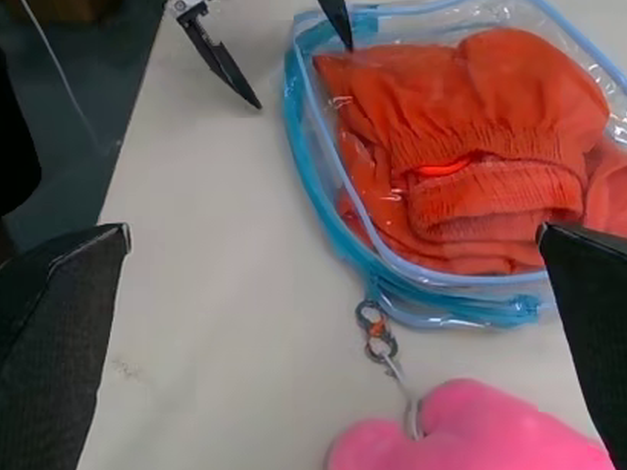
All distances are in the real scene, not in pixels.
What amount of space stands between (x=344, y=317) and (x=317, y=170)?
9.1 cm

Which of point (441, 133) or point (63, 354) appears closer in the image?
point (63, 354)

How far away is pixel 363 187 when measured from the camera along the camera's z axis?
322mm

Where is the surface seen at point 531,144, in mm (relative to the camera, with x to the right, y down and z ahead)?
(113, -47, 317)

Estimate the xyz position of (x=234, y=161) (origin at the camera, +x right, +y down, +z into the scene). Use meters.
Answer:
(-0.049, -0.046, 0.375)

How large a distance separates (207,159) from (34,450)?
12.69 inches

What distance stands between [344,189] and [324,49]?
0.474ft

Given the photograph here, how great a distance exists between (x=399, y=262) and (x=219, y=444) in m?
0.112

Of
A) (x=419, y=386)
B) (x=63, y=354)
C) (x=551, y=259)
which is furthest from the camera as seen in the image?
(x=419, y=386)

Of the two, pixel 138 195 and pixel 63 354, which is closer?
pixel 63 354

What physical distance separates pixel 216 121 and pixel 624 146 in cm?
26.0

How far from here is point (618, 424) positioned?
0.081 m

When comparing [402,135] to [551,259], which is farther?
[402,135]

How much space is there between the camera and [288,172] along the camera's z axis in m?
0.366

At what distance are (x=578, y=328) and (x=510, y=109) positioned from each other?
0.882 ft

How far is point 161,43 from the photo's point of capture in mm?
477

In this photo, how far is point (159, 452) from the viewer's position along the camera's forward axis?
25.6cm

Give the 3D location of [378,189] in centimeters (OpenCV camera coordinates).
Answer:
(3.4, -2.5, 32.0)

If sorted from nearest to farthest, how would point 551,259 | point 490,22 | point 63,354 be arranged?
point 63,354, point 551,259, point 490,22

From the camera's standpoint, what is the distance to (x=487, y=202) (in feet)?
0.953

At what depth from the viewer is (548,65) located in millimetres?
363

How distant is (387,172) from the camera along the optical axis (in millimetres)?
326

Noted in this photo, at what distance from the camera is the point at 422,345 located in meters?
0.286
